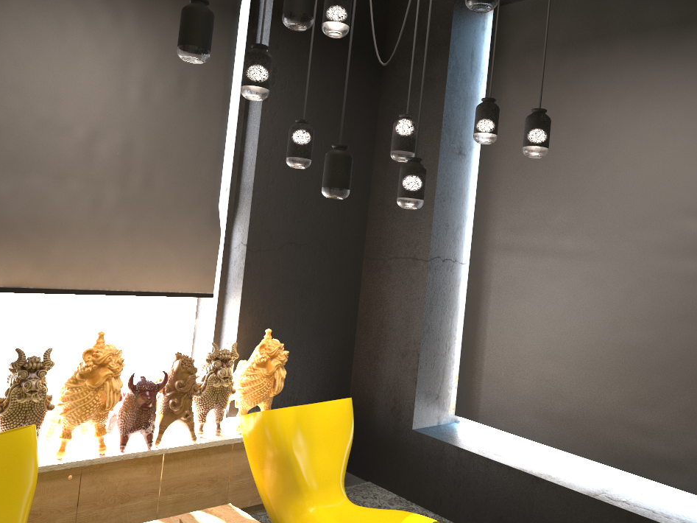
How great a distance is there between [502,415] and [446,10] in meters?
2.96

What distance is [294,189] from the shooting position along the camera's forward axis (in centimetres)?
468

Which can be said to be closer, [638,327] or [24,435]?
[24,435]

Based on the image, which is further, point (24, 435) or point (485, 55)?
point (485, 55)

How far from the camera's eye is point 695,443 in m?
3.73

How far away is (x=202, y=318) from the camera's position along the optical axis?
4.73 metres

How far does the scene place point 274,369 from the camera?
13.4 ft

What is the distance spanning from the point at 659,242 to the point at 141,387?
10.2ft

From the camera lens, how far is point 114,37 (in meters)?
3.94

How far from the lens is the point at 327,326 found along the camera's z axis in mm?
5008

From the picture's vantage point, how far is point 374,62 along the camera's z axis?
16.7 ft

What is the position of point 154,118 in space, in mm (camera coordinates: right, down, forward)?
(-1248, -919, 4162)

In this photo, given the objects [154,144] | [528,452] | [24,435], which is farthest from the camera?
[528,452]

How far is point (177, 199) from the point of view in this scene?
14.2 feet

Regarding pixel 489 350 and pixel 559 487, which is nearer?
pixel 559 487

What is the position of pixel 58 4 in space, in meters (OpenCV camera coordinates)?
(-1.68, -1.48, 3.70)

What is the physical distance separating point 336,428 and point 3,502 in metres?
1.69

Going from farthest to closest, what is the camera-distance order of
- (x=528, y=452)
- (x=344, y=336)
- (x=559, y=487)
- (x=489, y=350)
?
(x=344, y=336)
(x=489, y=350)
(x=528, y=452)
(x=559, y=487)

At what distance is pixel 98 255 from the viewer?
4.00 metres

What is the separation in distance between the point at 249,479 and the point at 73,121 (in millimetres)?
2431

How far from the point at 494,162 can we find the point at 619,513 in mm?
2463

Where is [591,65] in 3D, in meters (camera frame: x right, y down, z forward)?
(1.63, -1.32, 4.29)

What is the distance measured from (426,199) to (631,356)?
172cm
